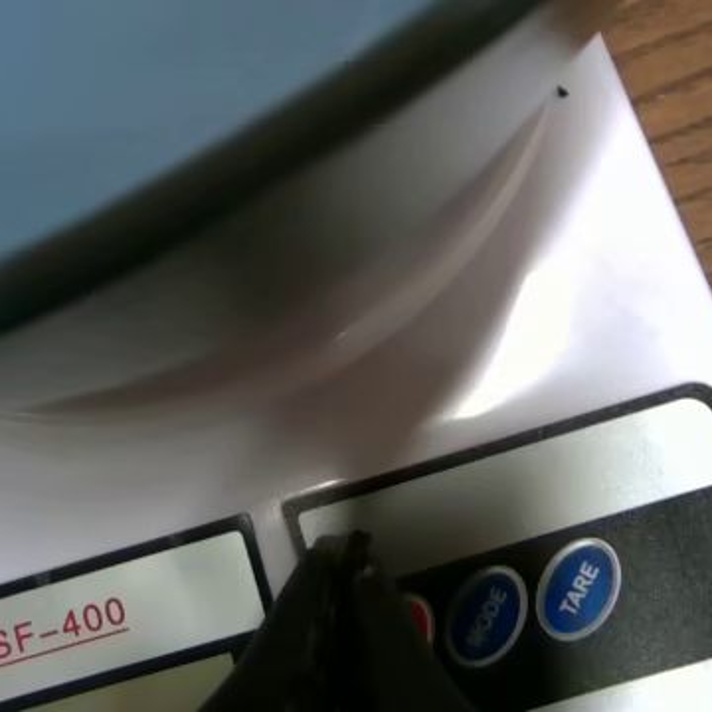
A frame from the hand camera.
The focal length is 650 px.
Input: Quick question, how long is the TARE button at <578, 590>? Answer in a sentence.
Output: I'd say 15 mm.
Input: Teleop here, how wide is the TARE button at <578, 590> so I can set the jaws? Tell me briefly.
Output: roughly 11 mm
